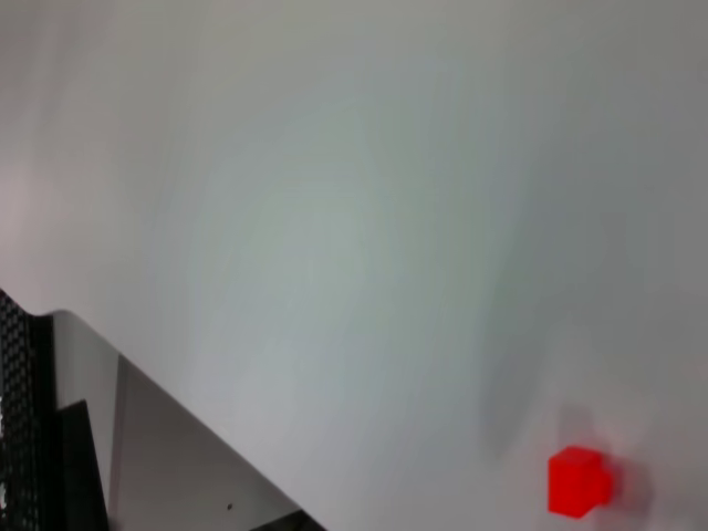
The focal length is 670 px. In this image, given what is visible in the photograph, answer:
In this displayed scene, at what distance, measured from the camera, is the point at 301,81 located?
0.274 metres

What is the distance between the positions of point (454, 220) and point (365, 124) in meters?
0.054

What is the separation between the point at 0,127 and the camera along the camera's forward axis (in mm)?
453

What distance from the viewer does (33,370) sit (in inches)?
33.21

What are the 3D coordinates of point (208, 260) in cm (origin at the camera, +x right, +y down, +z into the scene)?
(-7.2, -0.3, 31.7)

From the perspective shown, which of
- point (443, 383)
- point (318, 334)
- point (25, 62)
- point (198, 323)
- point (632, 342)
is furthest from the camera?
point (25, 62)

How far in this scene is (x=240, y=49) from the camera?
29.6 cm

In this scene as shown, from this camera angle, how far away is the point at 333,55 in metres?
0.262

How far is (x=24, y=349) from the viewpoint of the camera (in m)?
0.848

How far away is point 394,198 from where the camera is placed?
0.805 ft

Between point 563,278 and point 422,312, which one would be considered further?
point 422,312

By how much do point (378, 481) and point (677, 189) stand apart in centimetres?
14.8

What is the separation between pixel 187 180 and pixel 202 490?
2.156 feet

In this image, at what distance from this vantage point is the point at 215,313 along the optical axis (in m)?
0.315

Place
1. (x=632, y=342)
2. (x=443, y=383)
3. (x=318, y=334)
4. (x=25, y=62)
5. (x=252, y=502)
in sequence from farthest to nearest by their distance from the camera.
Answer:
1. (x=252, y=502)
2. (x=25, y=62)
3. (x=318, y=334)
4. (x=443, y=383)
5. (x=632, y=342)

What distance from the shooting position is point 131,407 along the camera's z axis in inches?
30.87

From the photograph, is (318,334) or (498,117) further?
(318,334)

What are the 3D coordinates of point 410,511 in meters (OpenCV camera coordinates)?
(0.018, 0.089, 0.246)

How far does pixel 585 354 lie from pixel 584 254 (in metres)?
0.030

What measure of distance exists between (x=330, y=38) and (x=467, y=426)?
0.510ft

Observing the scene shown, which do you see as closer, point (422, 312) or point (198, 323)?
point (422, 312)

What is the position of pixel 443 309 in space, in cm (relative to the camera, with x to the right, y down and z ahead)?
(2.9, 1.5, 23.4)

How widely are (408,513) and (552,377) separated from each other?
80 mm
